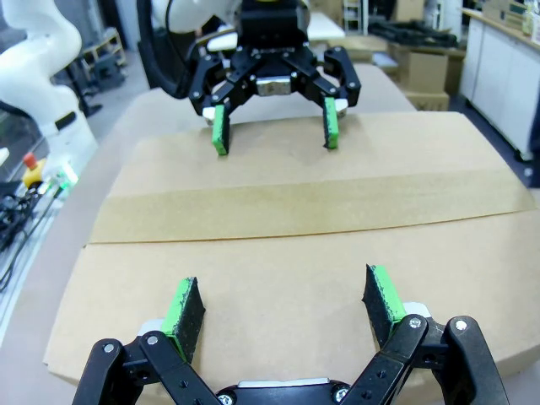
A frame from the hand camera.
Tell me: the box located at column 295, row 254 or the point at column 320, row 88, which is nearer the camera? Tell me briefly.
Looks like the box located at column 295, row 254.
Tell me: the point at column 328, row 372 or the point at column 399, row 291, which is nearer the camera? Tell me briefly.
Looks like the point at column 328, row 372.
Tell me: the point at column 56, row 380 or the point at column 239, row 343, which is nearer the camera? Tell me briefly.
Looks like the point at column 239, row 343.
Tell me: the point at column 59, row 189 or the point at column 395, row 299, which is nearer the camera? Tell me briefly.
Looks like the point at column 395, row 299.
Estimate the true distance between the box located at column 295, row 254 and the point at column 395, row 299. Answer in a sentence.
They're about 2.6 inches apart.
